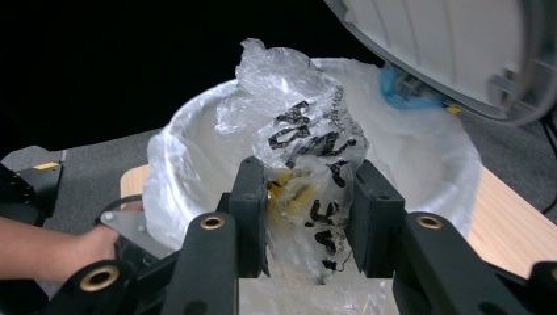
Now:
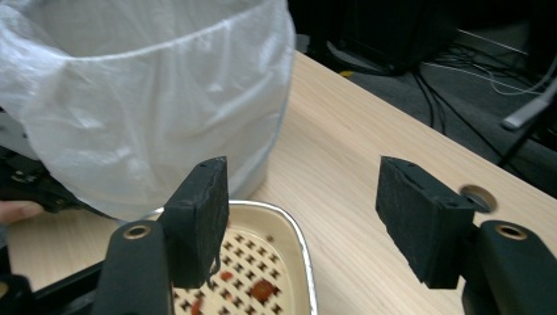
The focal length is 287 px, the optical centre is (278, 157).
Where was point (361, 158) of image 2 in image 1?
hidden
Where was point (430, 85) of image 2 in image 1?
out of view
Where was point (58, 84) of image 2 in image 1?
hidden
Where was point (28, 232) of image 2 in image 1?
hidden
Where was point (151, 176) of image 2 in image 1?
out of view
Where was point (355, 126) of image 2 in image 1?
[489, 237]
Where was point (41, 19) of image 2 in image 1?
[196, 130]
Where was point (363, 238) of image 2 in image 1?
out of view
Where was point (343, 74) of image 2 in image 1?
[449, 110]
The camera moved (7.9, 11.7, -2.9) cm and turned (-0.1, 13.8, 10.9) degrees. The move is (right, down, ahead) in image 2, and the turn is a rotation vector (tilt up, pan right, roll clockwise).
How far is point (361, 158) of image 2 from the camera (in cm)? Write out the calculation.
Same point in image 1: hidden, so can't triangulate
Depth by eye: about 44.5 cm
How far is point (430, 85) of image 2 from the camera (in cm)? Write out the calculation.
Same point in image 1: out of view, so can't triangulate
Depth by eye: about 172.3 cm
